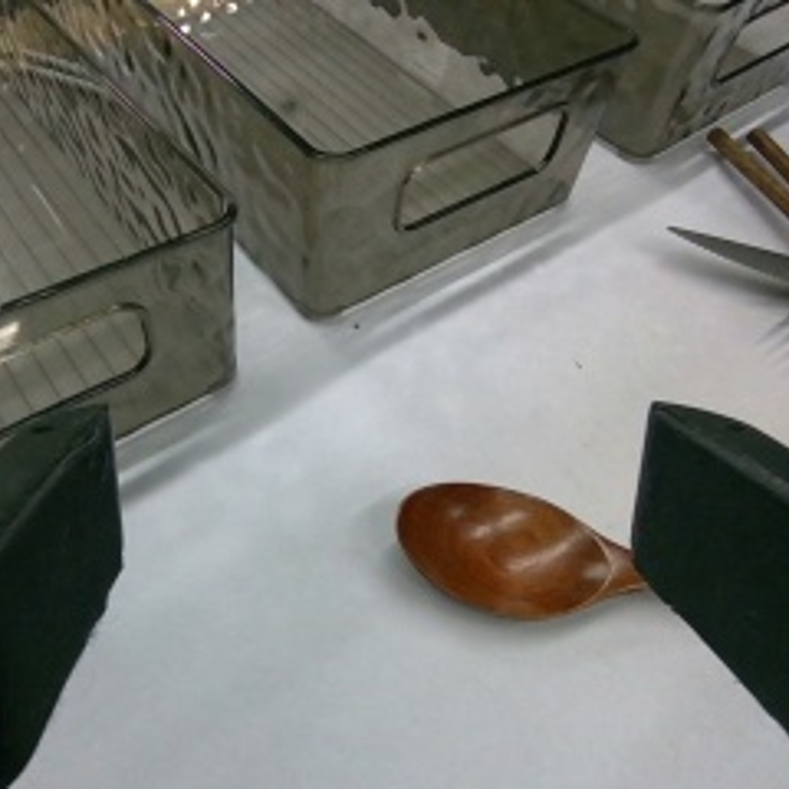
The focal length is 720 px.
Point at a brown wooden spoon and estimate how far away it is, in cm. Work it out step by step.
Position in the image: (494, 544)
Opposite edges: (399, 522), (636, 590)
Span in the image = √((636 - 399)² + (590 - 522)²) = 247 px
True span ≈ 7.4 cm
Distance = focal length · true span / span in the image = 720 · 7.4 / 247 = 21.6 cm
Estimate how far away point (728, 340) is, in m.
0.29
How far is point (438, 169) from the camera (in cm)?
33.8
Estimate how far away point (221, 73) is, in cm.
24.6
